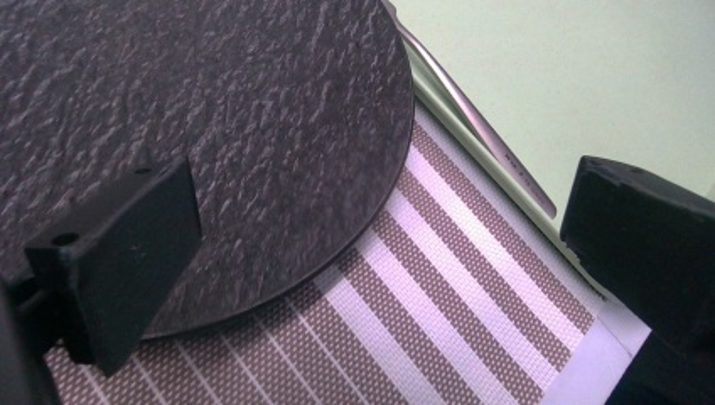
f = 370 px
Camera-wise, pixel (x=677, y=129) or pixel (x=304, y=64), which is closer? pixel (x=304, y=64)
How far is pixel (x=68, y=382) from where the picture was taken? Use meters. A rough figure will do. 0.11
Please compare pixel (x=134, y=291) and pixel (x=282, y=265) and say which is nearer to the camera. pixel (x=134, y=291)
